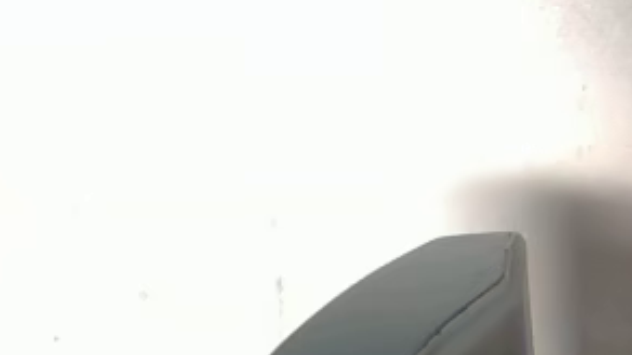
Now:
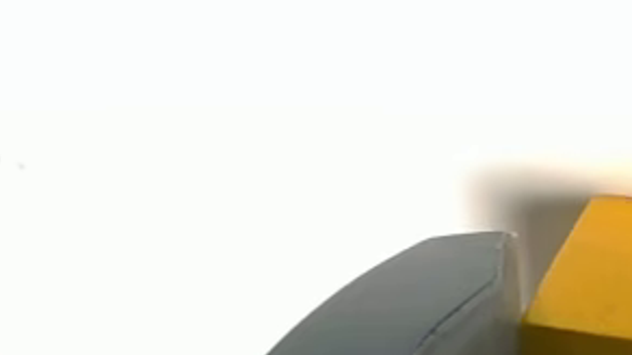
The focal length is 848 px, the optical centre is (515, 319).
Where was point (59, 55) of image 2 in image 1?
out of view
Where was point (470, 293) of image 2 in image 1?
moved
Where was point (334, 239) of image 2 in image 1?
out of view
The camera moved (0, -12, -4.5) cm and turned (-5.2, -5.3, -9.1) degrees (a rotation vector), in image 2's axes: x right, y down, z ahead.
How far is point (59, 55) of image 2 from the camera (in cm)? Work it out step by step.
Match in image 1: out of view, so can't triangulate
Estimated depth ≈ 17.5 cm
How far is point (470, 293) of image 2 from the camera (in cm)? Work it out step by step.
Match in image 1: it moved, so can't triangulate
Estimated depth ≈ 10.3 cm
